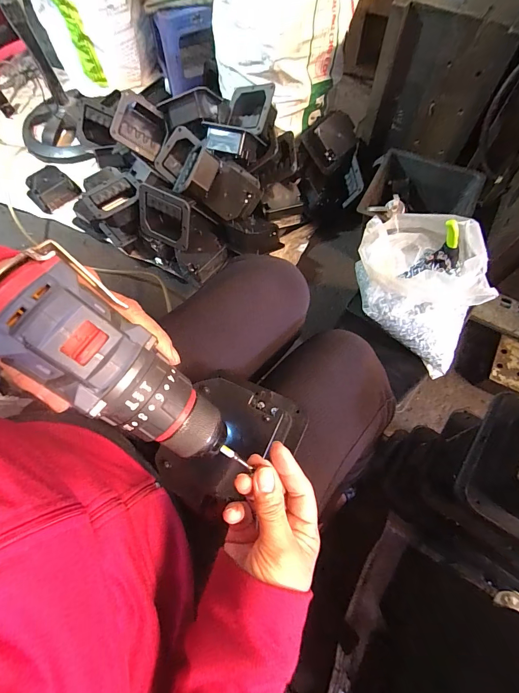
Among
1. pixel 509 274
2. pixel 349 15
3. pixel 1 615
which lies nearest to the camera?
pixel 1 615

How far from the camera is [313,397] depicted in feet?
1.246

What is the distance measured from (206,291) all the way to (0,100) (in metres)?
1.601

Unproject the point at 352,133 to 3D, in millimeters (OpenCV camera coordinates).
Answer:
(272, -624, 985)

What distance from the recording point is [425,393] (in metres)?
0.847

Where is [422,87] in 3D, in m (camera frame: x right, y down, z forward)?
(0.423, -0.670, 0.869)

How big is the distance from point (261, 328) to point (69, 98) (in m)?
1.438

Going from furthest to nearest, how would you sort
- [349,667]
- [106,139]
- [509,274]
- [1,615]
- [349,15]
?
[106,139] → [349,15] → [509,274] → [349,667] → [1,615]

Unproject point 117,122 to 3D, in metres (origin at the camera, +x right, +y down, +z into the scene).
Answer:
(-0.372, -0.586, 0.881)

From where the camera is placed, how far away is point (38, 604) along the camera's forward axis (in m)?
0.167

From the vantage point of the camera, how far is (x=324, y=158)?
100.7cm

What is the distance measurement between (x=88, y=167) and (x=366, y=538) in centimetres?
146.8

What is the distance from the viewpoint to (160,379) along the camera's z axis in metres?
0.198

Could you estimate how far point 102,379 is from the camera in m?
0.172

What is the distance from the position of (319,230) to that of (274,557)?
98.5 centimetres

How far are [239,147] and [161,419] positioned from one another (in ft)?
2.899

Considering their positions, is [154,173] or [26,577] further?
[154,173]

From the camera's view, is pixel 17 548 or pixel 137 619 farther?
pixel 137 619

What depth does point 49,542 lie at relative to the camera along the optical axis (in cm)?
18.5

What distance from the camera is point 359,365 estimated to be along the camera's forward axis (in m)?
0.405

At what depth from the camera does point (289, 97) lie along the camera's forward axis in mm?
986

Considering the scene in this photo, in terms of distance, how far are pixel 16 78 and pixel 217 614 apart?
2078 millimetres

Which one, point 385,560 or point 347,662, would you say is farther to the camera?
point 385,560
